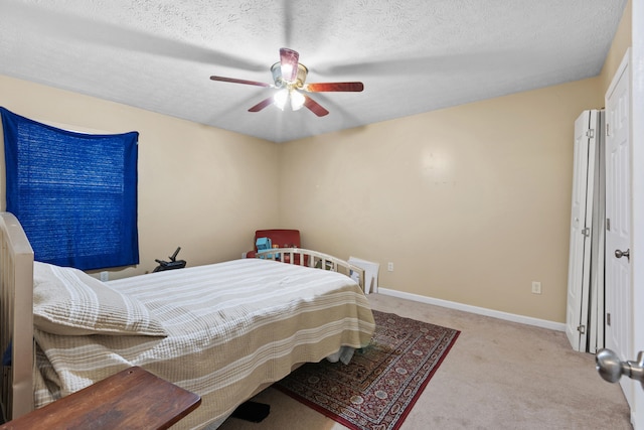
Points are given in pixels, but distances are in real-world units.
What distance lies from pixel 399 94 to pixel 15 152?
11.9ft

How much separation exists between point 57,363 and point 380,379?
67.6 inches

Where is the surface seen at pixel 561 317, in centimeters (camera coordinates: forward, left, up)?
(265, -228, -97)

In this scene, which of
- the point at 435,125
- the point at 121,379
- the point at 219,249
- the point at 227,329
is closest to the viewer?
the point at 121,379

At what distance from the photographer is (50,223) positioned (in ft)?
8.78

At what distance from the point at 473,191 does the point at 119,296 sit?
3.24 metres

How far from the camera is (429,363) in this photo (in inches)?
82.8

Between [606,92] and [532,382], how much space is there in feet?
7.38

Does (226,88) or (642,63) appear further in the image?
(226,88)

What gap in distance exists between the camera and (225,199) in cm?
415

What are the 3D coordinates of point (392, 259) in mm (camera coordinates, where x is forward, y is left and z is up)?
(3711, -941, -587)

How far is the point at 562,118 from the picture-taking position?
8.64 feet

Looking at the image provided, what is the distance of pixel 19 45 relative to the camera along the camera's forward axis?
2.06m

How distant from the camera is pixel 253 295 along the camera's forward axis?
175 centimetres

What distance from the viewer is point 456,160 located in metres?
3.20

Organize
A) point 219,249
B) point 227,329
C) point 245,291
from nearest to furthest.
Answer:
1. point 227,329
2. point 245,291
3. point 219,249

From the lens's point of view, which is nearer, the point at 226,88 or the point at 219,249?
the point at 226,88

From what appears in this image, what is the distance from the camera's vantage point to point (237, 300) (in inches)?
64.5

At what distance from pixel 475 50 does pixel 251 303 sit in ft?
7.89

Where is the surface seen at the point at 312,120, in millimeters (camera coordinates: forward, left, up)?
(3752, 128, 1269)

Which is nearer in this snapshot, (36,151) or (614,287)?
(614,287)

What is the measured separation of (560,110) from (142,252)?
15.3 ft

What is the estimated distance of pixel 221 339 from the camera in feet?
4.26
